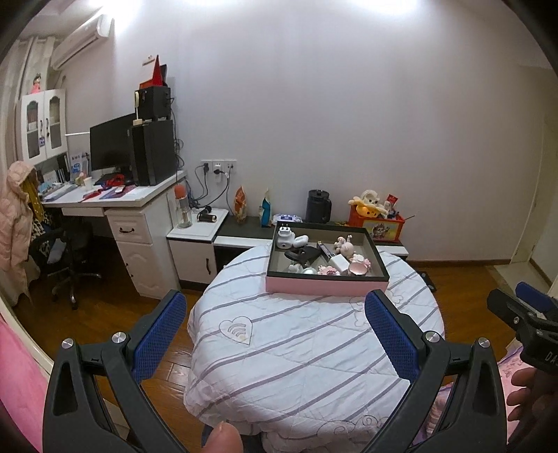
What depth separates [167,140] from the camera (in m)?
1.135

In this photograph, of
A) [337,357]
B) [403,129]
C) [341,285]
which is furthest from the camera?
[403,129]

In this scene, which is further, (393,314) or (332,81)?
(332,81)

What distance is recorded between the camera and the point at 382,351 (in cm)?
32.3

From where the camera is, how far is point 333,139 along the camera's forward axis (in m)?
1.219

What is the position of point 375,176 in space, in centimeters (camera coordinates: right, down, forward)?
(68.3, -35.6, 130.1)

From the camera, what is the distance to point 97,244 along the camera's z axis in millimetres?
1750

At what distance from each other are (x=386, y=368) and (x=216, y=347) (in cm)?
31.4

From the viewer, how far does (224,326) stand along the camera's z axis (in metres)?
0.380

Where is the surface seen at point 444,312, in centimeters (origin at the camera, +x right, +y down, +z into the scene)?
(128.0, 62.6, 114.4)

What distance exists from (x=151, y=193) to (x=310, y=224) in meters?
0.849

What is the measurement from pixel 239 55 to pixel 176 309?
1.426m

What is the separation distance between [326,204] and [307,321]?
952 mm

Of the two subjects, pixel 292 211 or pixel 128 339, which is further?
pixel 292 211

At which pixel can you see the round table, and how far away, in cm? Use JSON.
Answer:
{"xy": [314, 348], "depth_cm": 34.2}

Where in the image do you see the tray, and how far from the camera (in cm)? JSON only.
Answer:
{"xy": [328, 284], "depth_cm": 44.8}

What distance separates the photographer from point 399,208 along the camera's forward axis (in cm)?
138.9

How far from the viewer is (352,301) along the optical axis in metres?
0.444

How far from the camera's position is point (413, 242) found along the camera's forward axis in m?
1.518
